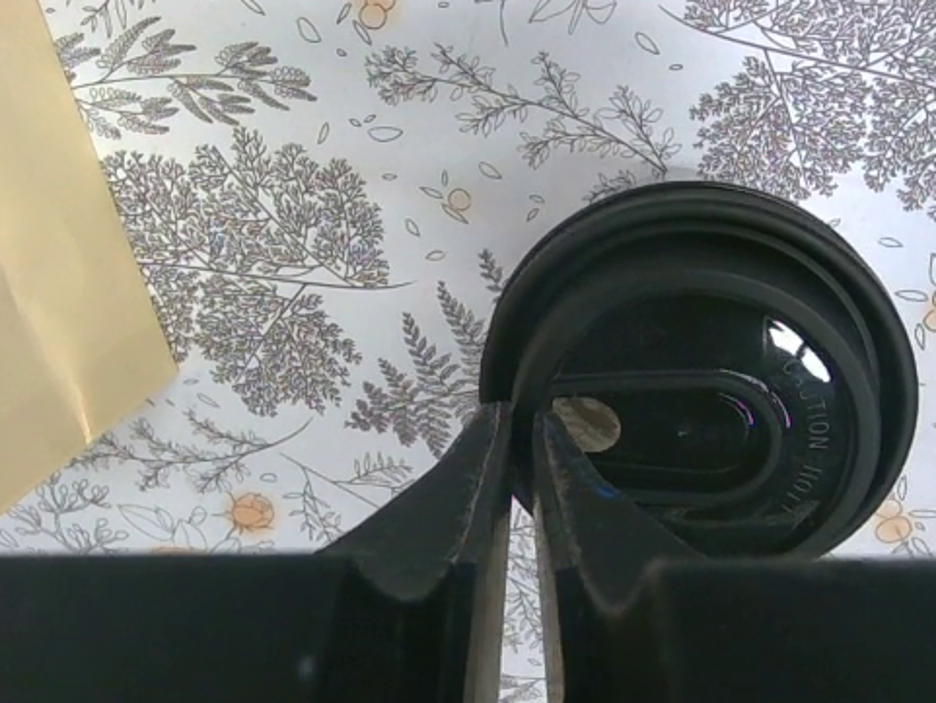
1. lateral offset of the paper bag seen at x=18, y=254 from the gripper fingers? Roughly is fine.
6 inches left
2. How far past the fingertips, in the pointing direction, is the paper bag seen at x=18, y=254? Roughly is fine.
3 inches
3. Does the end effector have to travel left to line up with the lidded cup seen at x=738, y=370? Write 1 for yes and 0 for no.
0
